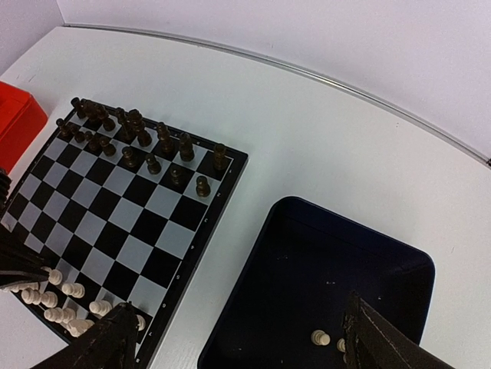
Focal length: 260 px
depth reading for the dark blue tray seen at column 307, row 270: 26.2 centimetres
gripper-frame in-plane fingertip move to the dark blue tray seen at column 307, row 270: Right 7.3 centimetres / down 10.9 centimetres
